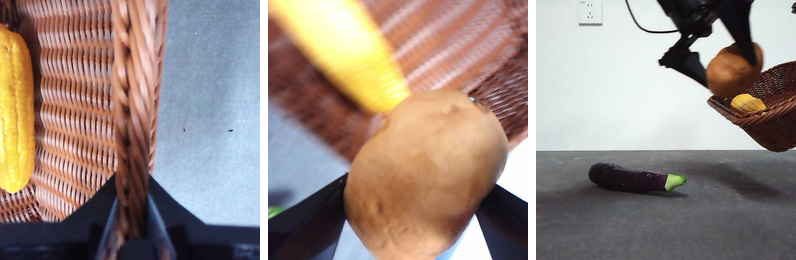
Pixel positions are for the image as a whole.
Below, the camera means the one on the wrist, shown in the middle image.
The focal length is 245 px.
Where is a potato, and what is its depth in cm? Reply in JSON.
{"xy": [425, 174], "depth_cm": 8.1}
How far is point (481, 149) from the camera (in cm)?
8.4
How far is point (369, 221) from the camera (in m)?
0.090
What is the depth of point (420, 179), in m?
0.081
